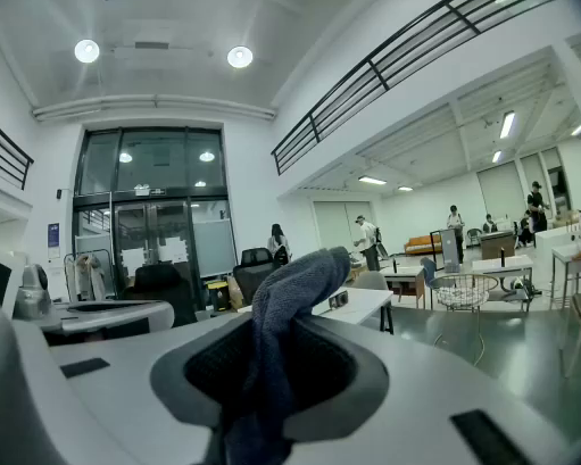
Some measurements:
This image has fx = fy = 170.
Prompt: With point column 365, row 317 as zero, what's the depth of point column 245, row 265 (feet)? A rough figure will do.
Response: 3 ft

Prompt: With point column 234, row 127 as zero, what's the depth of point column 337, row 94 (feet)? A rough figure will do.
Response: -4 ft

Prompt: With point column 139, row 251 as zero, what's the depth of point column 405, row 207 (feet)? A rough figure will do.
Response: 9 ft

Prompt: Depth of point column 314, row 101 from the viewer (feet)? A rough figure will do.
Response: 10 ft

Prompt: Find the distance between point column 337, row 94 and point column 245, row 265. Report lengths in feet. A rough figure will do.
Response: 10 ft

